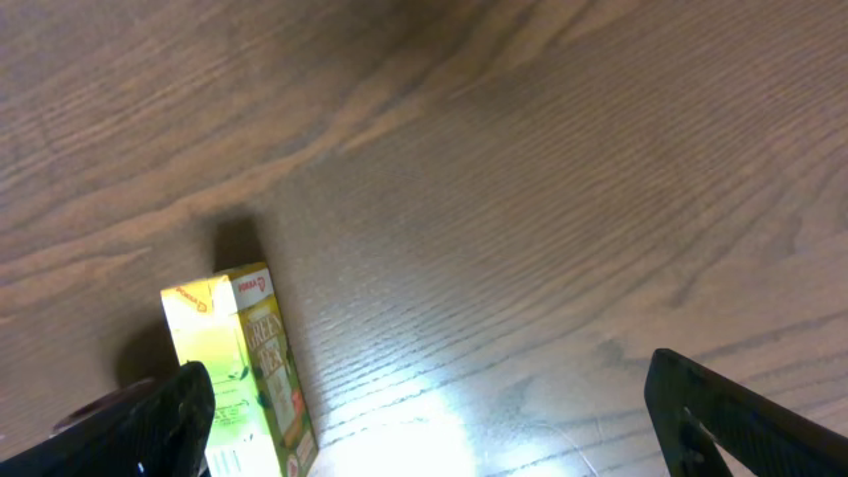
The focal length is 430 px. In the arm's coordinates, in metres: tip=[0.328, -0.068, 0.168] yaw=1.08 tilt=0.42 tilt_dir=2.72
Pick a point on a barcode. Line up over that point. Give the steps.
Barcode: pixel (221, 456)
Spot straight below the gripper: (429, 289)
Offset right in the picture ≈ -0.109 m
Offset up in the picture ≈ -0.084 m
Picture right, in the arm's axes = (cos(yaw), sin(yaw)) = (cos(1.08), sin(1.08)) = (0.471, 0.882)
Picture up, in the arm's axes = (-sin(yaw), cos(yaw)) = (-0.882, 0.471)
Move = offset right · picture right + offset up · picture up = -0.109 · (0.471, 0.882) + (-0.084) · (-0.882, 0.471) = (0.023, -0.136) m
Target = tip + move = (0.328, -0.068) + (0.023, -0.136) = (0.351, -0.204) m
Length of the move = √(0.023² + (-0.136)²) = 0.138 m
Lined up before moving (within 0.02 m)? 0.138 ≥ 0.02, so no
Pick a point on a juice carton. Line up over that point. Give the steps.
Juice carton: pixel (221, 310)
Spot straight below the gripper: (429, 289)
Offset right in the picture ≈ -0.107 m
Offset up in the picture ≈ -0.006 m
Picture right, in the arm's axes = (cos(yaw), sin(yaw)) = (cos(1.08), sin(1.08)) = (0.471, 0.882)
Picture up, in the arm's axes = (-sin(yaw), cos(yaw)) = (-0.882, 0.471)
Move = offset right · picture right + offset up · picture up = -0.107 · (0.471, 0.882) + (-0.006) · (-0.882, 0.471) = (-0.045, -0.097) m
Target = tip + move = (0.328, -0.068) + (-0.045, -0.097) = (0.283, -0.165) m
Length of the move = √((-0.045)² + (-0.097)²) = 0.107 m
Lined up before moving (within 0.02 m)? 0.107 ≥ 0.02, so no
